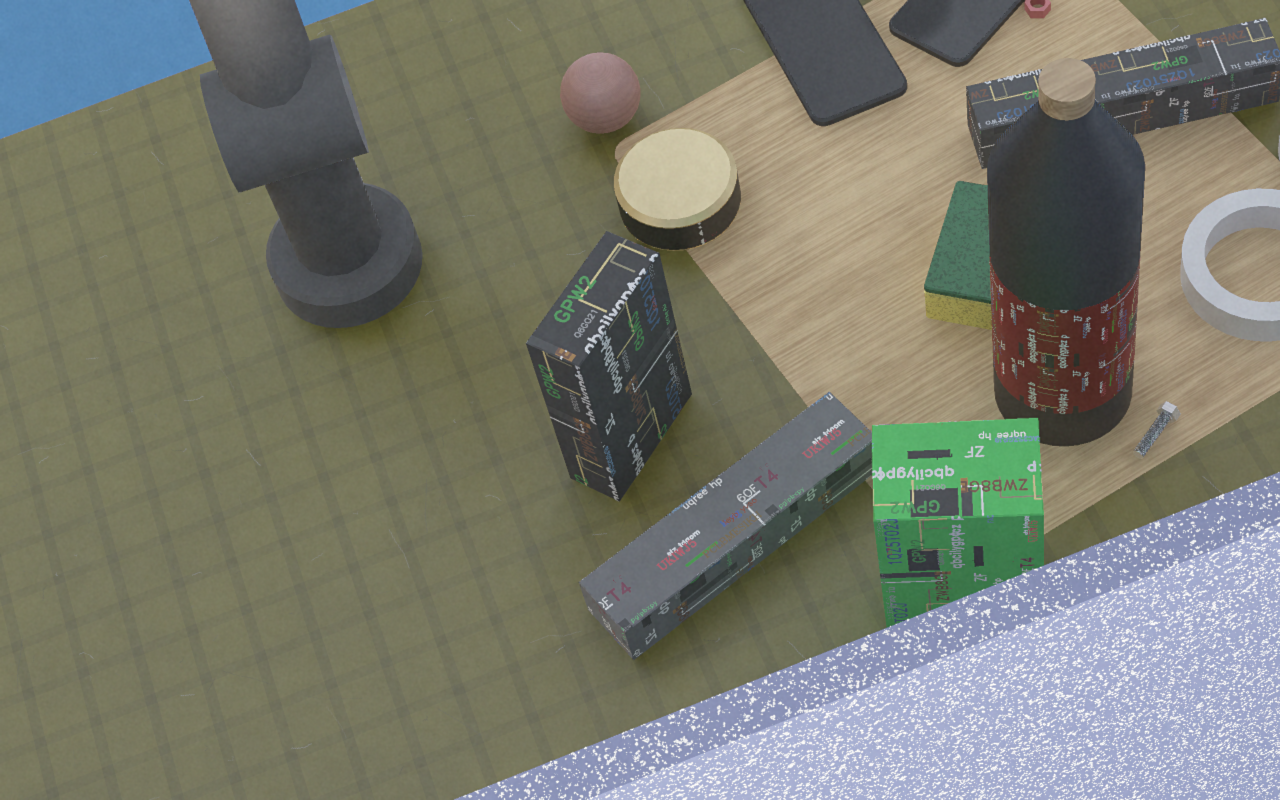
Please report how much more distance separates the camera from the ball seen at (600, 93) than from the bottle seen at (1065, 260). A rough figure will do. roughly 31cm
The point at (1243, 311) vs the point at (771, 749): how much deeper into the scene is the first? A rough figure will do. roughly 62cm
How much distance separates the camera from the box seen at (954, 509)? A rough figure will do. roughly 133cm
Can you tell how far the point at (661, 599) is from the camera? A rough figure will do. roughly 146cm
Is the point at (457, 519) less than 70cm away from where the picture was taken? (yes/no) no
How far away does the point at (926, 124) sit from the point where this was shot? A rough figure will do. roughly 168cm
Looking at this photo, what's the depth of the point at (279, 286)? A rough figure will do. roughly 164cm
Depth of the point at (196, 71) from the viewer? A rough figure will do. roughly 180cm
